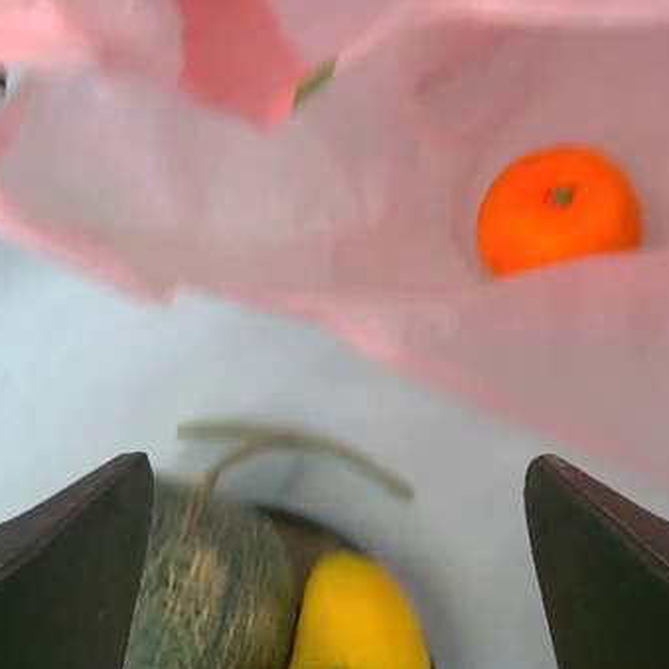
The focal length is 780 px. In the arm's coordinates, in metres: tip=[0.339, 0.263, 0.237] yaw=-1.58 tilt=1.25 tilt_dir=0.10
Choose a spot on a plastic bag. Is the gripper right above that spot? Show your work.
Plastic bag: pixel (267, 105)
Where the gripper would land: (498, 578)
Gap right in the image ≈ -0.046 m
Gap up in the image ≈ 0.146 m
Image right, in the arm's axes = (cos(yaw), sin(yaw)) = (cos(-1.58), sin(-1.58)) = (-0.009, -1.000)
Image up, in the arm's axes = (-sin(yaw), cos(yaw)) = (1.000, -0.009)
Move = gap right × image right + gap up × image up = -0.046 × (-0.009, -1.000) + 0.146 × (1.000, -0.009) = (0.146, 0.045) m
New position = tip + move = (0.339, 0.263) + (0.146, 0.045) = (0.485, 0.308) m
Length of the move = √(0.146² + 0.045²) = 0.153 m
Lined up (within 0.02 m)? 0.153 ≥ 0.02, so no
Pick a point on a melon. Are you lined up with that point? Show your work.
Melon: pixel (220, 594)
Where the gripper would land: (498, 578)
Gap right in the image ≈ -0.084 m
Gap up in the image ≈ -0.013 m
Image right, in the arm's axes = (cos(yaw), sin(yaw)) = (cos(-1.58), sin(-1.58)) = (-0.009, -1.000)
Image up, in the arm's axes = (-sin(yaw), cos(yaw)) = (1.000, -0.009)
Move = gap right × image right + gap up × image up = -0.084 × (-0.009, -1.000) + (-0.013) × (1.000, -0.009) = (-0.012, 0.084) m
New position = tip + move = (0.339, 0.263) + (-0.012, 0.084) = (0.327, 0.347) m
Length of the move = √((-0.012)² + 0.084²) = 0.085 m
Lined up (within 0.02 m)? 0.085 ≥ 0.02, so no
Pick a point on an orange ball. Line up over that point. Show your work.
Orange ball: pixel (561, 204)
Where the gripper would land: (498, 578)
Gap right in the image ≈ 0.047 m
Gap up in the image ≈ 0.154 m
Image right, in the arm's axes = (cos(yaw), sin(yaw)) = (cos(-1.58), sin(-1.58)) = (-0.009, -1.000)
Image up, in the arm's axes = (-sin(yaw), cos(yaw)) = (1.000, -0.009)
Move = gap right × image right + gap up × image up = 0.047 × (-0.009, -1.000) + 0.154 × (1.000, -0.009) = (0.154, -0.048) m
New position = tip + move = (0.339, 0.263) + (0.154, -0.048) = (0.493, 0.215) m
Length of the move = √(0.154² + (-0.048)²) = 0.161 m
Lined up before the move (within 0.02 m)? 0.161 ≥ 0.02, so no
